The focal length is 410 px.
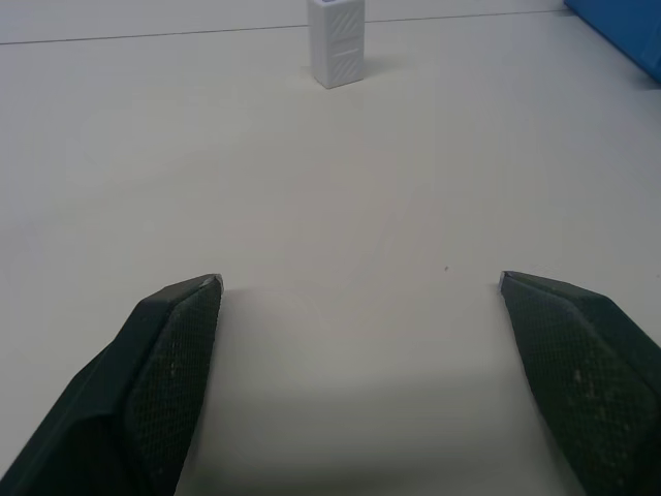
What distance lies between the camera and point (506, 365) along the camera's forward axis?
0.093 m

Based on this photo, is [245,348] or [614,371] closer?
[614,371]

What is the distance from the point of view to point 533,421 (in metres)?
0.086

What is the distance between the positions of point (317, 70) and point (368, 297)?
4.83 inches

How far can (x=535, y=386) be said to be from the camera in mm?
81

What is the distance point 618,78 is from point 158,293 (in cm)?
22.1

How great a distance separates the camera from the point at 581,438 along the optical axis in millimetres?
67

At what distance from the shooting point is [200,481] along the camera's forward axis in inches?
3.12

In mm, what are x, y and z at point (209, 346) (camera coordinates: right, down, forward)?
(-27, 21, 90)

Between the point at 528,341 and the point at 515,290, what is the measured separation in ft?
0.037

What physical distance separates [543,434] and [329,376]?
1.84 inches

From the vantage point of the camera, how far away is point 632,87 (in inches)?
7.20

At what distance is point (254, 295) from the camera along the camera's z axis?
10.7 centimetres

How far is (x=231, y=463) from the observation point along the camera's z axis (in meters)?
0.081

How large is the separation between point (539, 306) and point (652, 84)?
0.171 meters

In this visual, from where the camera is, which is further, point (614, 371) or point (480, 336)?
point (480, 336)

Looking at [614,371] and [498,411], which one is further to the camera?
[498,411]

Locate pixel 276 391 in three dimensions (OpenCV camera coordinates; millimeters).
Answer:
(-12, 31, 90)

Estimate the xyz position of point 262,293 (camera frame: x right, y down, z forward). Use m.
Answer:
(-0.018, 0.012, 0.107)

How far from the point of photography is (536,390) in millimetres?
80

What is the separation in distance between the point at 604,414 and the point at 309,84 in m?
0.171
